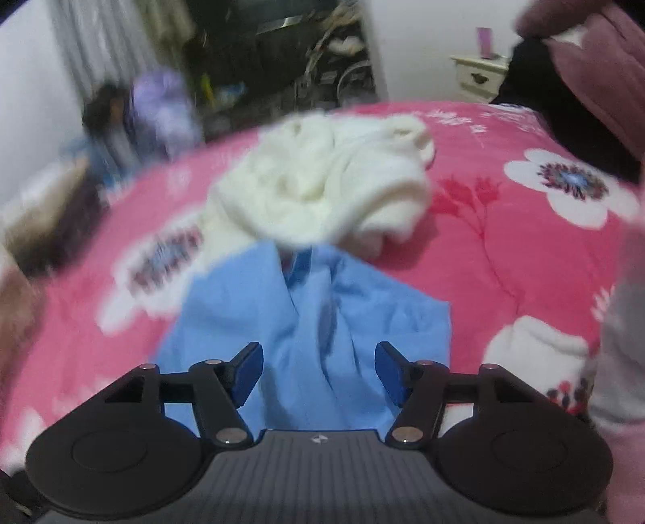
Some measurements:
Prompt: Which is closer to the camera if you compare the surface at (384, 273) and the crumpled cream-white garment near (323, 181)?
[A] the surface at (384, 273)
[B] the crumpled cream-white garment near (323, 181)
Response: A

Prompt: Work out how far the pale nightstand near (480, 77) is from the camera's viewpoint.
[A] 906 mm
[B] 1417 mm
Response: A

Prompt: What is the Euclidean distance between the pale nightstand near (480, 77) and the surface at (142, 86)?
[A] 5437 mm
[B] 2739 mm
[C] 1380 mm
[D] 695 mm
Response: C

